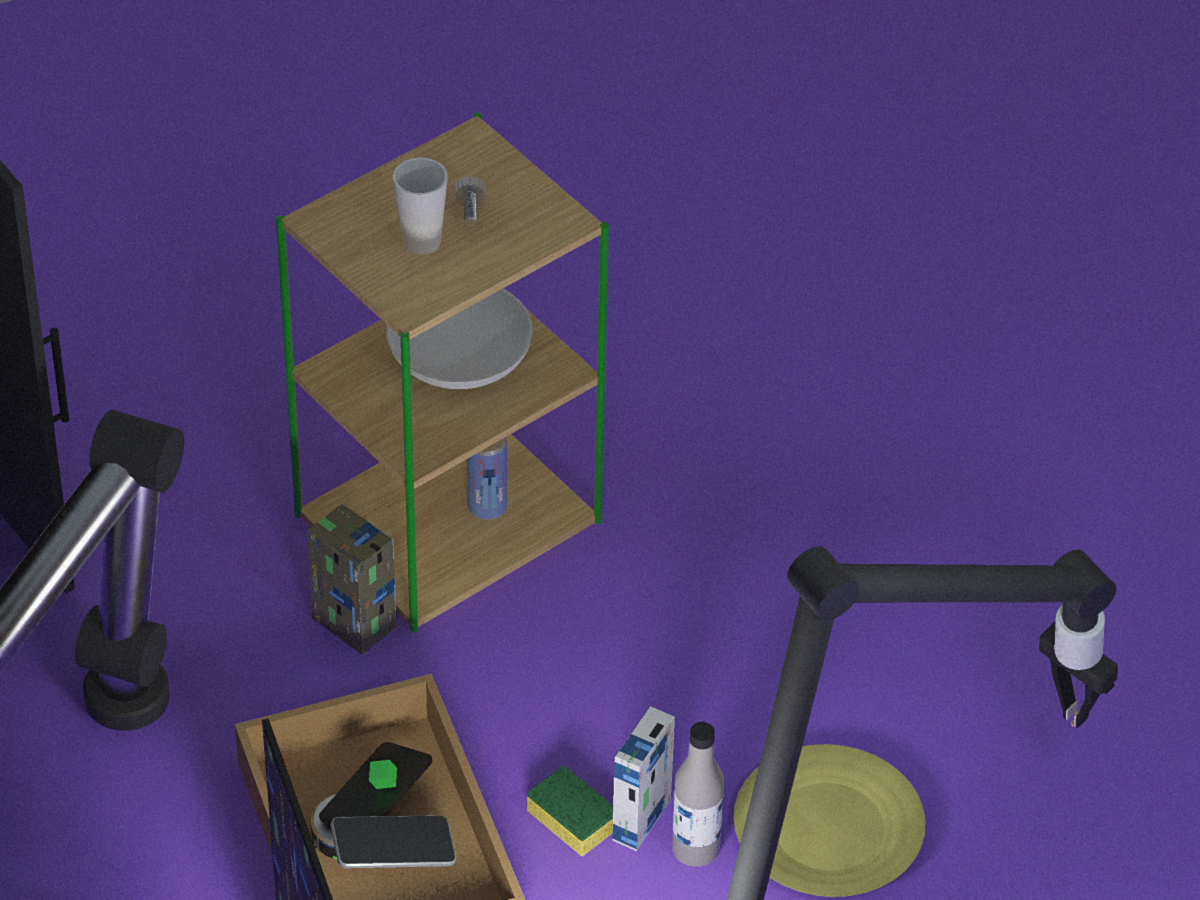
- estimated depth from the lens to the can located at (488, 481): 5.08 m
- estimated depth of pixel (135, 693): 4.89 m
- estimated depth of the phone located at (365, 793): 4.77 m
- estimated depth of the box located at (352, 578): 4.90 m
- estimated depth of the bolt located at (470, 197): 4.75 m
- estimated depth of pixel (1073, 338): 5.41 m
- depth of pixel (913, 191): 5.62 m
